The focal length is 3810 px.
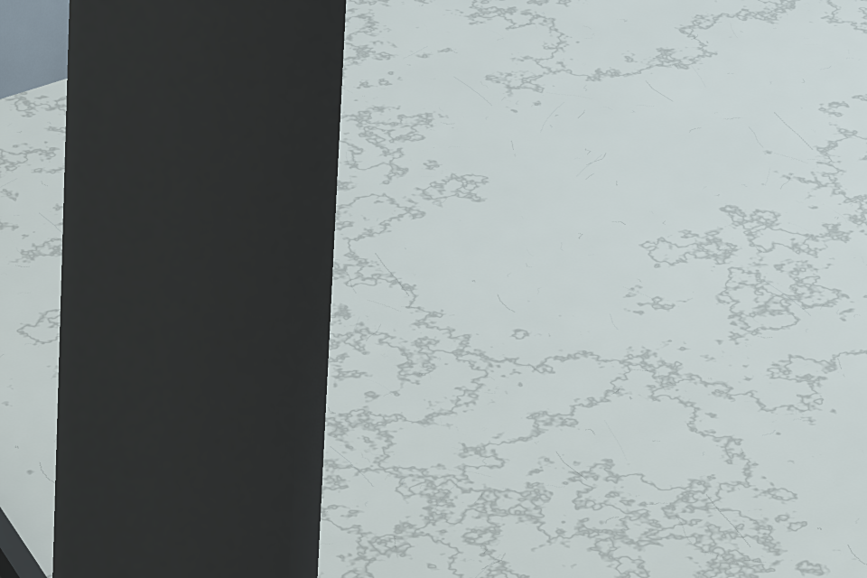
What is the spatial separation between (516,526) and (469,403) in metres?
0.07

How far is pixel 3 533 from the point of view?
3.916ft

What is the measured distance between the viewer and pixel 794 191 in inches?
55.85

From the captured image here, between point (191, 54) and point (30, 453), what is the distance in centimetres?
51.9

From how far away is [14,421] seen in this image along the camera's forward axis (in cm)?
127.8

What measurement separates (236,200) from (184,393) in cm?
4.2

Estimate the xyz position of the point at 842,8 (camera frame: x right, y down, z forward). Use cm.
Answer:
(16.6, -11.4, 154.7)

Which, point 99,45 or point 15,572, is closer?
point 99,45

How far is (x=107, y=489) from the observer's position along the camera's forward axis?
2.593 ft

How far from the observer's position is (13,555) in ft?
3.88

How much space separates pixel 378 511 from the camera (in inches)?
48.62

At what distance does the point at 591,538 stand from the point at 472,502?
0.141 ft

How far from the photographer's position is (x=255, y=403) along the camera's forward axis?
2.571ft

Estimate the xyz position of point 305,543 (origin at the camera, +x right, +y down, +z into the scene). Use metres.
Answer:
(-0.027, 0.054, 0.806)

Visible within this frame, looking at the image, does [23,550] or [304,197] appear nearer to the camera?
[304,197]

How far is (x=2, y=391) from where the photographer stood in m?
1.29

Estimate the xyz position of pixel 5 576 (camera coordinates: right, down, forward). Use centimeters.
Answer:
(-13.3, 9.0, 118.8)

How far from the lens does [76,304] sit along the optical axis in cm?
78.8

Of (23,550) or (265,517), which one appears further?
(23,550)

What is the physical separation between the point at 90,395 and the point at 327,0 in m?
0.10

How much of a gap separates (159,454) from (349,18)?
764mm
